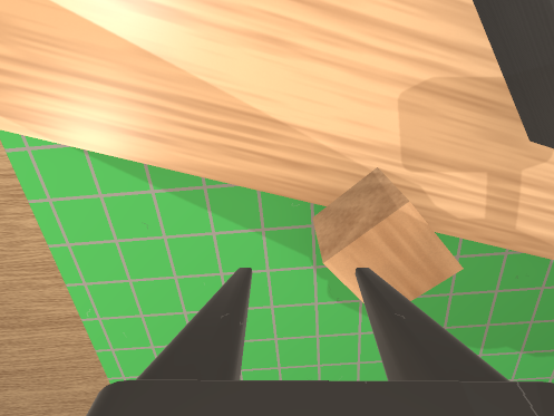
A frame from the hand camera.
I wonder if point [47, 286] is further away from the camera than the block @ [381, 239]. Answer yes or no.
Yes
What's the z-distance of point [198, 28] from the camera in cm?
15.1 cm
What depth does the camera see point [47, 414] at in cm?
150.6 cm
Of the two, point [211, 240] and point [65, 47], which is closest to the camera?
Point [65, 47]
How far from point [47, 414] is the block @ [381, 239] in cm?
200.9 cm
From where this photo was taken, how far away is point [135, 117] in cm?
16.9 cm
